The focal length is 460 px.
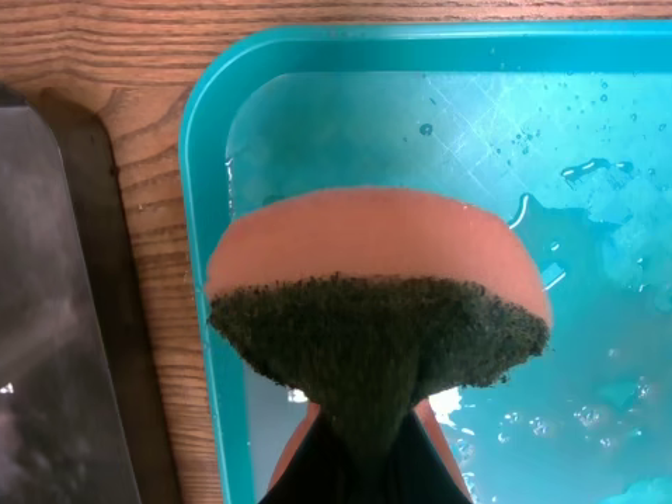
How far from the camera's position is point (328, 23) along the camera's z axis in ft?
0.578

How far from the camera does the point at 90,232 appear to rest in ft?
0.592

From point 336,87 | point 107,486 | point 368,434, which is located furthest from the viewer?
point 107,486

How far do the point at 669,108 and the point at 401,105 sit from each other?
106 millimetres

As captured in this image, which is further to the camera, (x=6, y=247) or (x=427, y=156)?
(x=6, y=247)

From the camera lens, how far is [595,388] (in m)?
0.211

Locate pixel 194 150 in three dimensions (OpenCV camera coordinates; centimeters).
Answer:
(-5.6, -4.0, 18.5)

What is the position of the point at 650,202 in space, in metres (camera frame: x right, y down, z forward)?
(0.132, -0.021, 0.182)

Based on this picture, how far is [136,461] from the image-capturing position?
0.216m

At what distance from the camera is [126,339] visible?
0.209 metres

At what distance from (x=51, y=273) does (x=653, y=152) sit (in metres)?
0.271

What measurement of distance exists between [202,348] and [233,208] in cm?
7.5

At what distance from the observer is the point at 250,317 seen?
0.232 feet

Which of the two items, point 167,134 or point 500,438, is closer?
point 167,134

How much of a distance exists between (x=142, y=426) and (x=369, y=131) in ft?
0.570

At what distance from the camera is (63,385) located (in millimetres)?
241

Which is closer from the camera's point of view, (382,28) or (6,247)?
(382,28)

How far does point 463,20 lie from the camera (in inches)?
6.68

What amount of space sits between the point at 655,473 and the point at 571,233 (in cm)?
14.3

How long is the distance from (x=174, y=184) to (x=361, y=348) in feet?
0.528

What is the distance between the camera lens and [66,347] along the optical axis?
234 millimetres

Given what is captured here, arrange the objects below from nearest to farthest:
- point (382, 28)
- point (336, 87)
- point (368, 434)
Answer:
1. point (368, 434)
2. point (382, 28)
3. point (336, 87)

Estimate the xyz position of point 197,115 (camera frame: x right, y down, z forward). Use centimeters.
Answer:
(-5.3, -5.3, 17.9)
